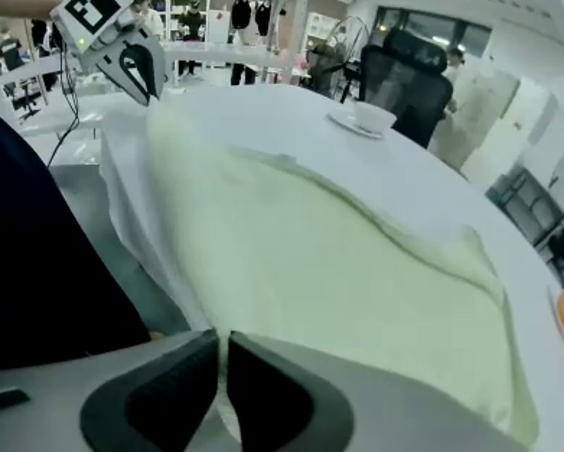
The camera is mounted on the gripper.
In this photo, of the surface at (x=403, y=227) and the surface at (x=318, y=292), the more distant one is the surface at (x=403, y=227).
In camera coordinates, the surface at (x=385, y=181) has a depth of 35.0 centimetres.
The camera is separated from the surface at (x=33, y=135) by 77.2 centimetres.
The distance from the camera to the surface at (x=194, y=111) exceeds that to the surface at (x=150, y=237) by 19.7 centimetres.
The estimated depth of the surface at (x=257, y=233) from the camera is 20.5 centimetres.
Straight-line distance, the surface at (x=194, y=111) to the surface at (x=33, y=135): 153.8 centimetres.
The actual distance between the surface at (x=257, y=233) and the surface at (x=385, y=181) is close to 25.4 centimetres.
Taking depth into account, the surface at (x=318, y=292) and the surface at (x=403, y=227) are 16.6 centimetres apart.
